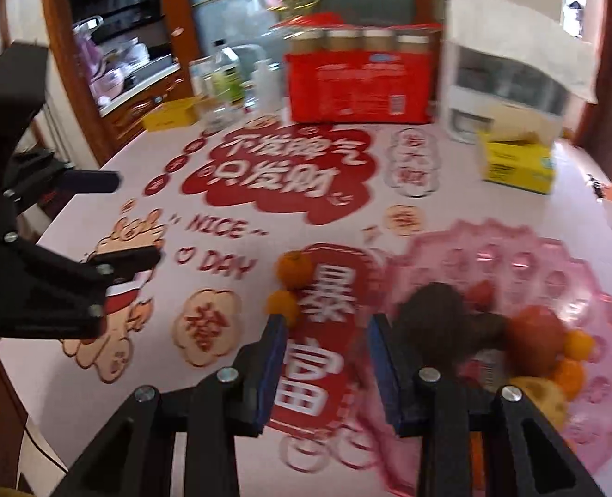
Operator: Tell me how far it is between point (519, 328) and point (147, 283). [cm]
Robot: 41.1 centimetres
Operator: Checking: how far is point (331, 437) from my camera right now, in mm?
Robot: 197 millimetres
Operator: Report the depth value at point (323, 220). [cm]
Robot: 35.8 centimetres
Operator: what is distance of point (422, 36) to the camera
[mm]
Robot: 390 millimetres
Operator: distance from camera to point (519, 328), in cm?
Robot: 18.2 centimetres
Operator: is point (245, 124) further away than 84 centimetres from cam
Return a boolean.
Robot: False
